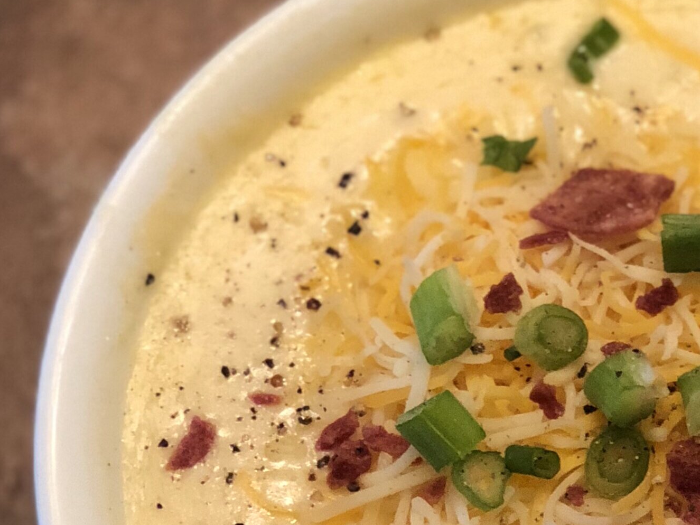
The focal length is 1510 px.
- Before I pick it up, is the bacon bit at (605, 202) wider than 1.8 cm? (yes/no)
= no
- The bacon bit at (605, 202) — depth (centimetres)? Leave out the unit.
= 17.2
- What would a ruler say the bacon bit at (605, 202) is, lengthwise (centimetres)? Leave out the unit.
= 1.6
